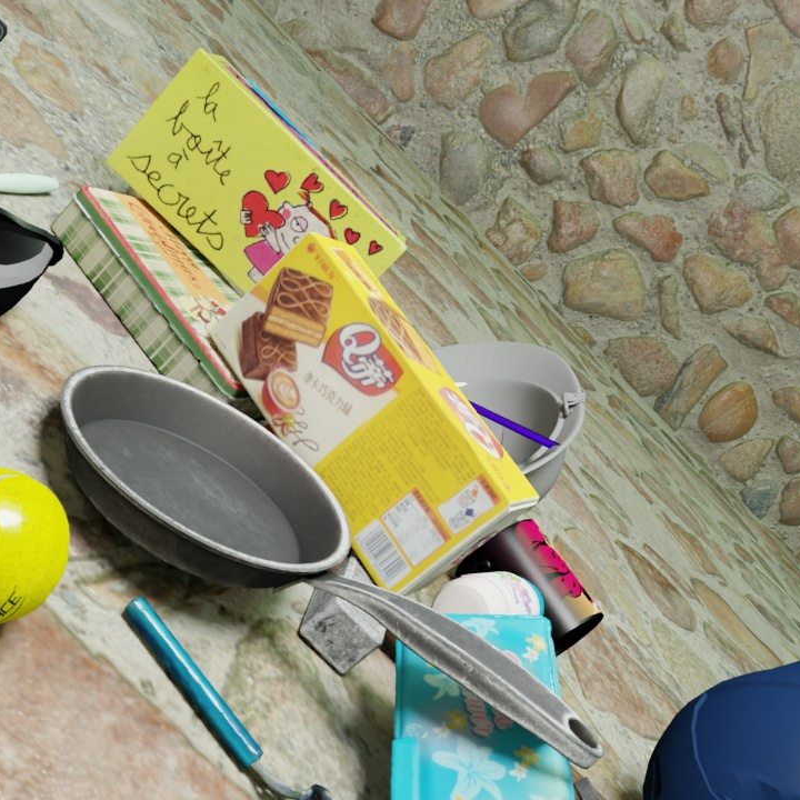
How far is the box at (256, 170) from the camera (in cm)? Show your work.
Opposite edges: (176, 73), (384, 274)
Actual size: about 23.3 cm
Apparent size = sqrt((384 - 176)^2 + (274 - 73)^2) = 289 px
Focal length: about 1020 px
Distance = focal length * actual size / apparent size = 1020 * 23.3 / 289 = 82.2 cm
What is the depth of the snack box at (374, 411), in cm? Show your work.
Opposite edges: (264, 276), (468, 553)
Actual size: about 23.2 cm
Apparent size = sqrt((468 - 264)^2 + (553 - 276)^2) = 344 px
Distance = focal length * actual size / apparent size = 1020 * 23.2 / 344 = 68.8 cm
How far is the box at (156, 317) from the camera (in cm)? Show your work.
Opposite edges: (59, 214), (260, 416)
Actual size: about 21.8 cm
Apparent size = sqrt((260 - 59)^2 + (416 - 214)^2) = 285 px
Distance = focal length * actual size / apparent size = 1020 * 21.8 / 285 = 78.0 cm
